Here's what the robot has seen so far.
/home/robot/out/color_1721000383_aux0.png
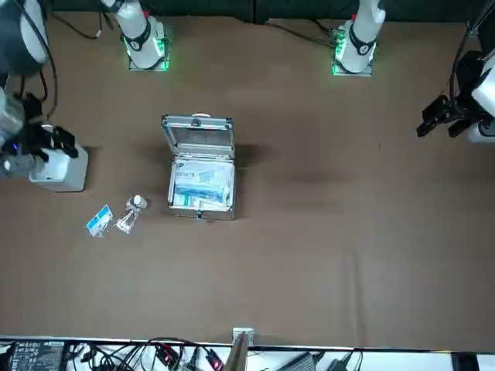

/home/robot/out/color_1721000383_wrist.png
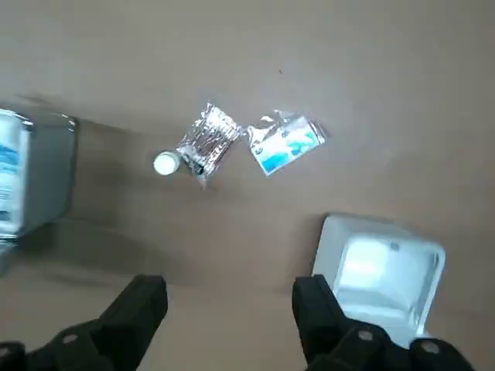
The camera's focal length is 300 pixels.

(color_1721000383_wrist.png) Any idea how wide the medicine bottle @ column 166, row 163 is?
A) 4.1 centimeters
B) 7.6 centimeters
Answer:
A)
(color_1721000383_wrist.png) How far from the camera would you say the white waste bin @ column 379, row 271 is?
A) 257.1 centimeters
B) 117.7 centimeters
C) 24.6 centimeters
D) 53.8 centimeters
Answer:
D)
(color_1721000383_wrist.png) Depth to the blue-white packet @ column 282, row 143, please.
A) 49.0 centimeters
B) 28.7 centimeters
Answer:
A)
